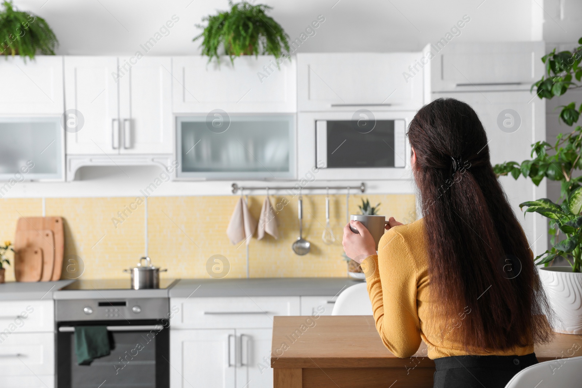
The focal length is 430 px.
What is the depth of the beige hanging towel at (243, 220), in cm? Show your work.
Edge pixels: (245, 200), (230, 241)
True span ≈ 27.2 cm
Apparent span = √((245 − 230)² + (241 − 200)²) = 44 px
Distance = focal length × true span ÷ apparent span = 430 × 27.2 ÷ 44 = 265.8 cm
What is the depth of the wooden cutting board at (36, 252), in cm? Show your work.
Edge pixels: (34, 229), (34, 281)
True span ≈ 32.5 cm
Apparent span = 281 − 229 = 52 px
Distance = focal length × true span ÷ apparent span = 430 × 32.5 ÷ 52 = 268.8 cm
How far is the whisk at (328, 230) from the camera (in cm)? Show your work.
Edge pixels: (326, 194), (333, 242)
True span ≈ 31.6 cm
Apparent span = √((333 − 326)² + (242 − 194)²) = 49 px
Distance = focal length × true span ÷ apparent span = 430 × 31.6 ÷ 49 = 277.3 cm
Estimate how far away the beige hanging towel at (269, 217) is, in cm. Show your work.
Edge pixels: (267, 195), (268, 233)
True span ≈ 24.3 cm
Apparent span = √((268 − 267)² + (233 − 195)²) = 38 px
Distance = focal length × true span ÷ apparent span = 430 × 24.3 ÷ 38 = 275.0 cm
